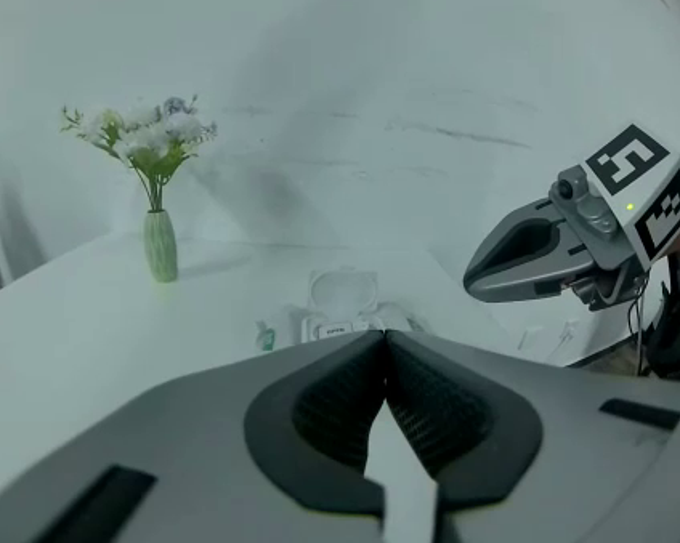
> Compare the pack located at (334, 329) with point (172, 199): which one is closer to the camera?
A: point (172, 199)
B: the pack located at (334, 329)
B
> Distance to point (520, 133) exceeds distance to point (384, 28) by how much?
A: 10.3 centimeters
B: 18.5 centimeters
A
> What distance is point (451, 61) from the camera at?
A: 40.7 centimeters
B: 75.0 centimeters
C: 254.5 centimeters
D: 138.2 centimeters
A
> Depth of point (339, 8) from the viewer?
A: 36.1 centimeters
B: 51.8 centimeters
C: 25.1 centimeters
A
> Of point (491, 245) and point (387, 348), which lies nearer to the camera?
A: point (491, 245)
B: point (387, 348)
B
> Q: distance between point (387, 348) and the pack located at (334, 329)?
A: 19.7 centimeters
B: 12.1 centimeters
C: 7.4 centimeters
A
